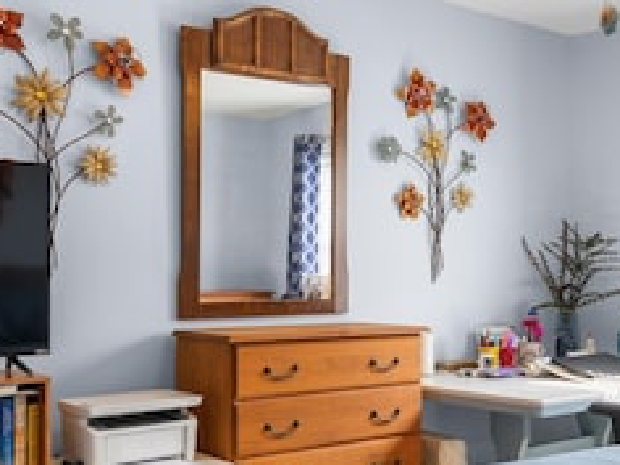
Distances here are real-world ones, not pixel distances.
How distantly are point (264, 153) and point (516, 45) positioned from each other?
60.8 inches

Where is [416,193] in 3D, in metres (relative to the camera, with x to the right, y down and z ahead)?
(0.47, -0.17, 3.64)

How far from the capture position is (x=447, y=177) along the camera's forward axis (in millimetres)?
3767

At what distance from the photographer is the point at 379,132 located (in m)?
3.56

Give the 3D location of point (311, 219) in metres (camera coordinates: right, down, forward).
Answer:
(0.02, -0.05, 3.32)

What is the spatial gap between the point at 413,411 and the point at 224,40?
4.93 ft

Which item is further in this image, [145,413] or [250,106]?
[250,106]

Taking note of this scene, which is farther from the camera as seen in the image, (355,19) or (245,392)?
(355,19)

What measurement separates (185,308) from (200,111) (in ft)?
2.31

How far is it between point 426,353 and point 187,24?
150 centimetres

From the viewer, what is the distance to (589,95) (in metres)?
4.13

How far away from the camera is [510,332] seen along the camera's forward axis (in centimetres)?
375

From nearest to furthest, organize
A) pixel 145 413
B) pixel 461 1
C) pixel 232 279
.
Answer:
pixel 145 413 → pixel 232 279 → pixel 461 1

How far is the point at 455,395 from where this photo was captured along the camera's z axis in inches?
117

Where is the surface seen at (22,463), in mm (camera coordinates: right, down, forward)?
(-812, 666, 2444)

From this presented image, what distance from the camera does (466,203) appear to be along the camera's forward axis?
3805 millimetres

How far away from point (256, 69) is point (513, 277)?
1637 mm

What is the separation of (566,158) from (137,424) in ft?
8.59

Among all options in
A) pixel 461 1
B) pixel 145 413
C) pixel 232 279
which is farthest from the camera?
pixel 461 1

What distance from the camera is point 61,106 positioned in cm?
284

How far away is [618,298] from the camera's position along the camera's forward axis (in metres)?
3.94

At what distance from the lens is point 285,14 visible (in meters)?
3.26

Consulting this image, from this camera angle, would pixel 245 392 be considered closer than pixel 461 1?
Yes
